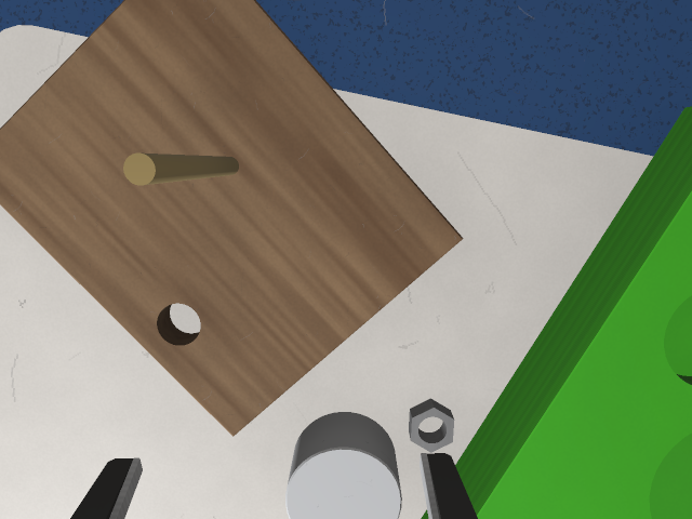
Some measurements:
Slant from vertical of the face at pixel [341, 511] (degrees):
90
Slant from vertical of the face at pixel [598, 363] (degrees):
90
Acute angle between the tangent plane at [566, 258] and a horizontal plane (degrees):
0
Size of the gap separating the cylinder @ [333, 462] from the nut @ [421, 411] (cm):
0.6
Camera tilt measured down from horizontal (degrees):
80
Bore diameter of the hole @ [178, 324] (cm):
1.3
